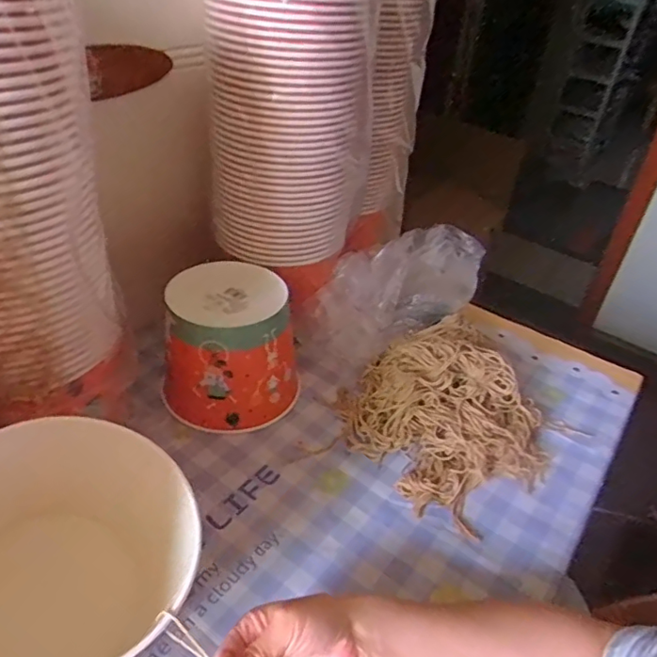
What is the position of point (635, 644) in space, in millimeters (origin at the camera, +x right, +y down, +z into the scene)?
(213, 219, 382)

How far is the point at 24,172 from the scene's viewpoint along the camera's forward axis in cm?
35.9

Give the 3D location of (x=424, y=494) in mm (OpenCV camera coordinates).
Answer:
(97, 167, 554)

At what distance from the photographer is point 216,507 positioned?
0.537 meters

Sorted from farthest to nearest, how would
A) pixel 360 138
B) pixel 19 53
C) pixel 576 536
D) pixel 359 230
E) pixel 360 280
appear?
pixel 359 230 → pixel 360 280 → pixel 360 138 → pixel 576 536 → pixel 19 53

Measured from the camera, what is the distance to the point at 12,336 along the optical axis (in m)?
0.421

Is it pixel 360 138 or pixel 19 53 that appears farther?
pixel 360 138

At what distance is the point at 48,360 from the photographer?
444 millimetres

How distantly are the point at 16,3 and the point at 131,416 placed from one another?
379 millimetres

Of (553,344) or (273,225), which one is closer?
(273,225)

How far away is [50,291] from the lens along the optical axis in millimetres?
416

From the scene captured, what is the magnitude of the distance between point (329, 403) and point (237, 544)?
8.68 inches

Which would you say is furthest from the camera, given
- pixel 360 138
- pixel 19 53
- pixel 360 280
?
pixel 360 280

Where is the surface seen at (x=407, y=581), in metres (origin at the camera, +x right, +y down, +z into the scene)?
(0.071, 0.228, 0.497)

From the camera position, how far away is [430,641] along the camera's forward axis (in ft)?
1.275

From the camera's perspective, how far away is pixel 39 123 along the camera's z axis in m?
0.348

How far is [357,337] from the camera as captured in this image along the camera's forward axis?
0.702 m

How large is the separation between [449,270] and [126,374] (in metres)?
0.498

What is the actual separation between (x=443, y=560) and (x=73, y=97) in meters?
0.487

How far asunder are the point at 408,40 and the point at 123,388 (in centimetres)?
53.6

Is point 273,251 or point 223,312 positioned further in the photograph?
point 273,251

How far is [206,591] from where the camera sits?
46.8cm

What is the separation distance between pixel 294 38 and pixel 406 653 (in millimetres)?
535
